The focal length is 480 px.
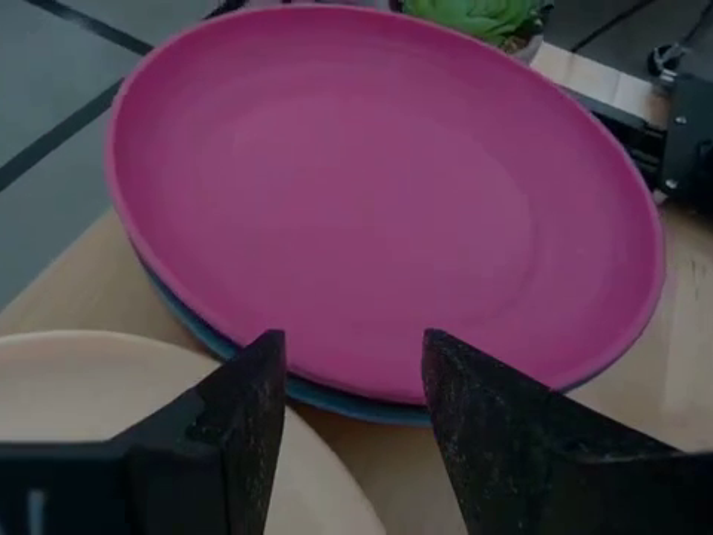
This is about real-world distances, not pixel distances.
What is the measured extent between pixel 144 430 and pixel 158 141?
12.8 cm

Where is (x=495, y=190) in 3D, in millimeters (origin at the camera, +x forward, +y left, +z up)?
(205, -57, 32)

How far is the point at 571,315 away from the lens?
0.550 ft

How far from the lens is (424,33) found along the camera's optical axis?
0.739 feet

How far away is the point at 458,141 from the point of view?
0.217 meters

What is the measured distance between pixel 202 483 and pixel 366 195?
0.499 ft

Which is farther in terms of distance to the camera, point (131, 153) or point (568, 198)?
point (568, 198)

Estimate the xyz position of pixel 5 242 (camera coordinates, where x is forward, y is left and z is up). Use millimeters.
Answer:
(1200, 935, 66)

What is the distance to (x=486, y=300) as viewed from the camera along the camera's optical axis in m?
0.173

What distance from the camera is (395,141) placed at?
0.211 meters

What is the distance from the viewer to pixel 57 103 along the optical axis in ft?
4.887

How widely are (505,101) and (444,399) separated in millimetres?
171

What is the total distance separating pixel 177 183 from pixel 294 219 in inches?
1.69

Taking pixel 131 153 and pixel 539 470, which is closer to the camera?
pixel 539 470

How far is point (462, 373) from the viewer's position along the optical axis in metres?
0.085

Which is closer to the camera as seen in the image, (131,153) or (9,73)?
(131,153)

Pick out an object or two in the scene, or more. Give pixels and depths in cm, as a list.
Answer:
- magenta plate (389, 193): 19.4 cm
- cream plate (48, 401): 13.9 cm

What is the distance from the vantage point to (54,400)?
0.456ft
